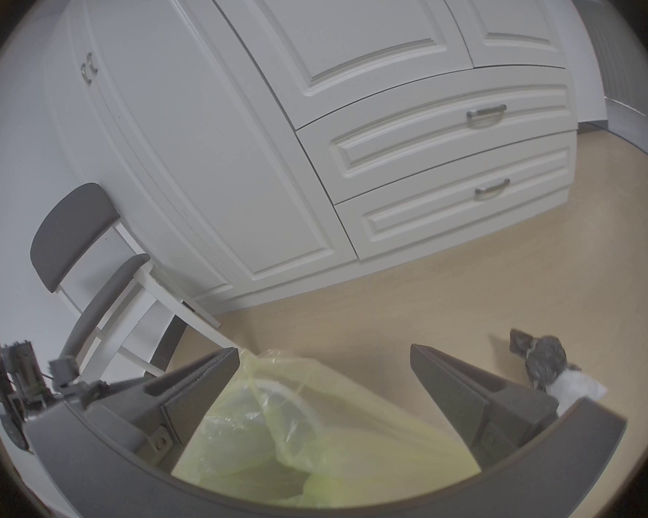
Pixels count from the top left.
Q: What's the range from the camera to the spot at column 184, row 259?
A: 57.0 cm
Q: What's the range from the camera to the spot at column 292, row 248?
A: 52.0 cm
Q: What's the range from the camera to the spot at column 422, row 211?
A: 42.0 cm
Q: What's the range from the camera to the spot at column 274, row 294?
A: 67.0 cm
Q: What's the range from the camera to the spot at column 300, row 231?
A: 48.3 cm
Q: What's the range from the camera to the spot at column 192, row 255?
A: 55.7 cm
